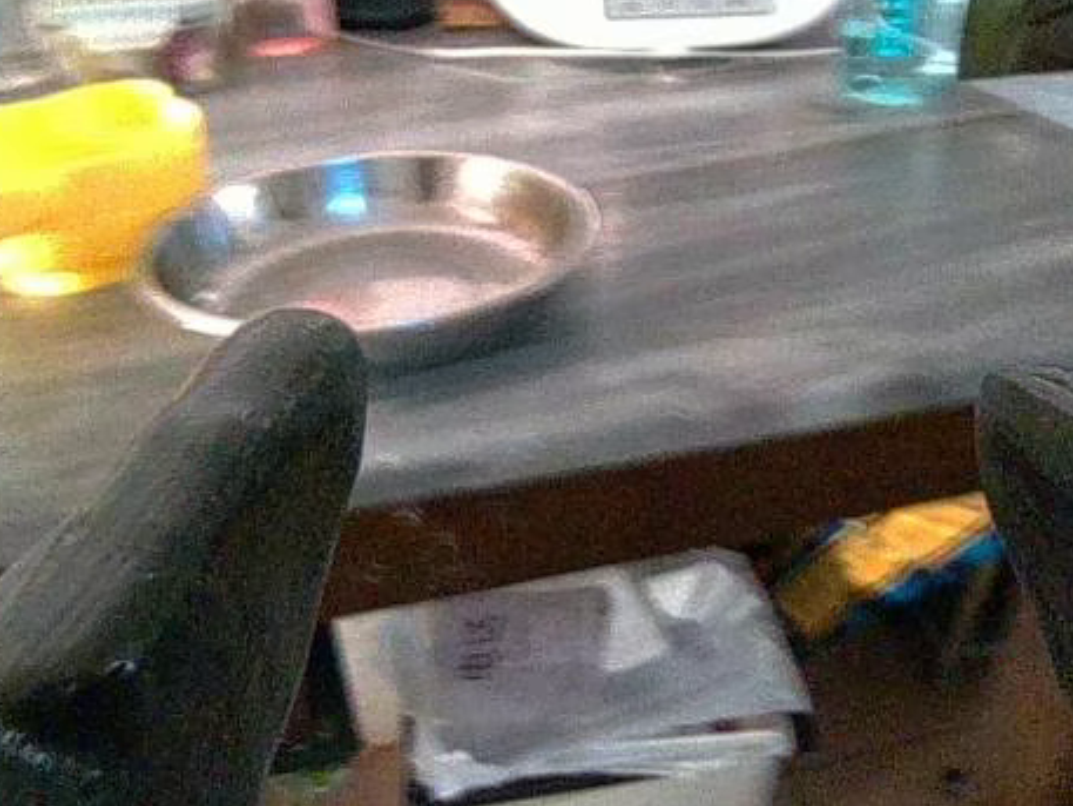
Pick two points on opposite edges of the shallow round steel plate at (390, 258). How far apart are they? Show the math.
True span ≈ 15.3 cm
Edges: (144, 258), (583, 258)
Span in pixels = 583 − 144 = 439 px
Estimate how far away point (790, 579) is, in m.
0.953
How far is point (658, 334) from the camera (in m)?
0.345
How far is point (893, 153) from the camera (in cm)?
50.8
